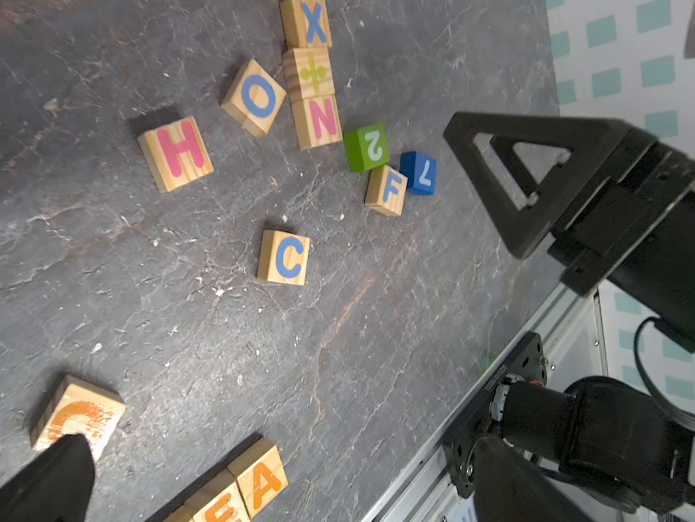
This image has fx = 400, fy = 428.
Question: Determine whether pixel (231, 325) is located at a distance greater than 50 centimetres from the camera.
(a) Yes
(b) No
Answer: (b) No

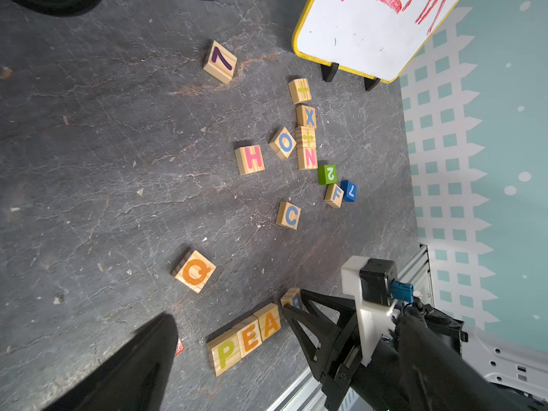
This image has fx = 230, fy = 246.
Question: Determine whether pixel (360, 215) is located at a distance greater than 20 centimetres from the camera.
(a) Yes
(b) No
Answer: (a) Yes

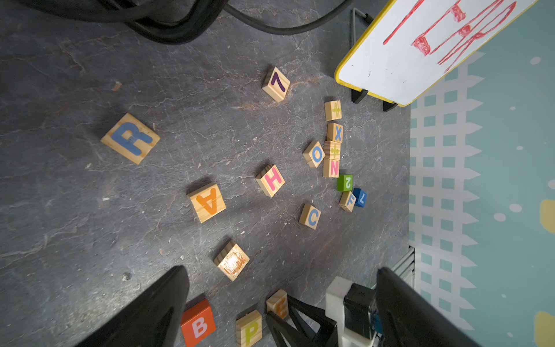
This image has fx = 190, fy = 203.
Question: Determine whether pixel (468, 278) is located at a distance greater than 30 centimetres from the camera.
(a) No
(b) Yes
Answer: (b) Yes

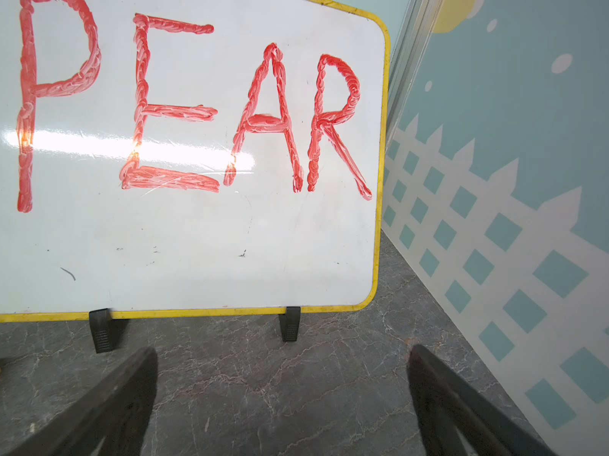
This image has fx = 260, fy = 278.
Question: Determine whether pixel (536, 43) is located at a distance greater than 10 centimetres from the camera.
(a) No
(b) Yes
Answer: (b) Yes

